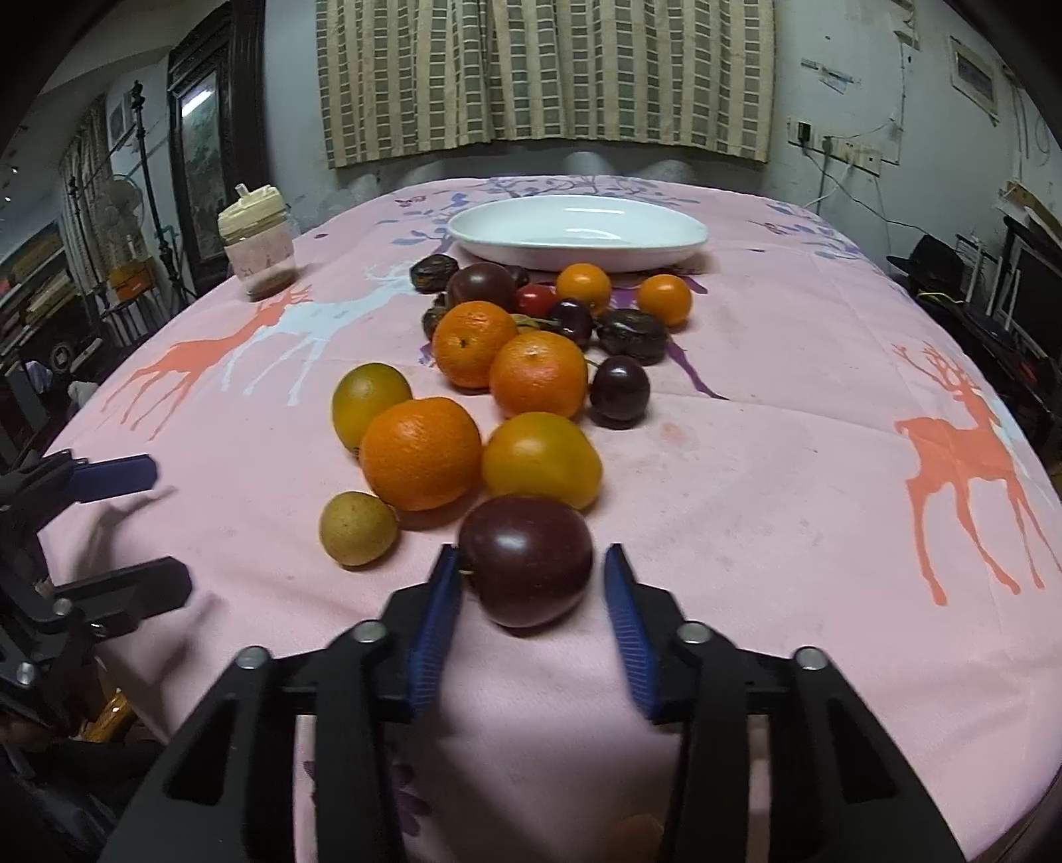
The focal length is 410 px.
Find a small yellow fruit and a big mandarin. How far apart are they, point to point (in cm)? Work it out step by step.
Small yellow fruit: at (359, 526), depth ≈ 12.2 cm
Big mandarin: at (422, 451), depth ≈ 12.8 cm
Gap in the image plane ≈ 3.2 cm
Depth gap = 12.8 - 12.2 = 0.6 cm
Straight-line distance = sqrt(gap in the image plane^2 + depth gap^2) = sqrt(3.2^2 + 0.6^2) = 3.3 cm
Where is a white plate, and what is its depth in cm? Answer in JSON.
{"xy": [539, 232], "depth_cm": 39.9}
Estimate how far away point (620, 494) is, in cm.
14.9
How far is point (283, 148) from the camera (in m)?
1.072
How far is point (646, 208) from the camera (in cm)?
40.6
